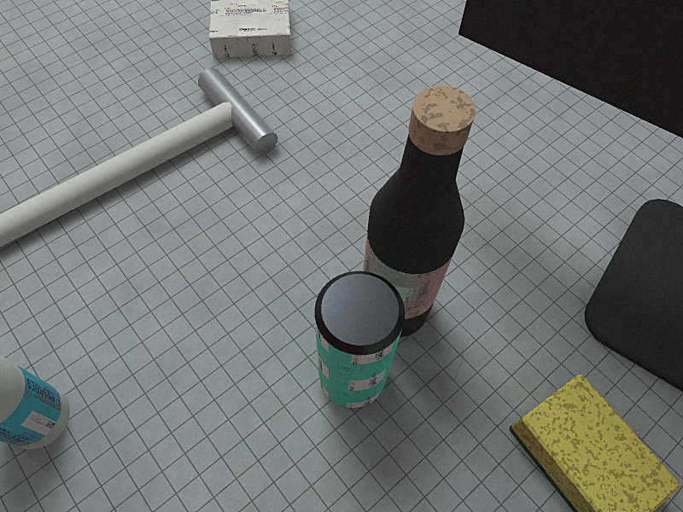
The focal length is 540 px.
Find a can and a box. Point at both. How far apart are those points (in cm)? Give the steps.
Can: pixel (357, 336), depth ≈ 30.2 cm
Box: pixel (249, 28), depth ≈ 58.4 cm
Difference across the image ≈ 31.2 cm
Depth difference = 58.4 − 30.2 = 28.2 cm
Straight-line distance = √(difference across the image² + depth difference²) = √(31.2² + 28.2²) = 42.1 cm
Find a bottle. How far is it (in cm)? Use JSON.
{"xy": [422, 204], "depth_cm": 29.8}
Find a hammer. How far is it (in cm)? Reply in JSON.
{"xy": [144, 157], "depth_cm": 50.3}
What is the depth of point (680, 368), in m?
0.425
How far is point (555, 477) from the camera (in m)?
0.379
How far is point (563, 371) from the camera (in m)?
0.432
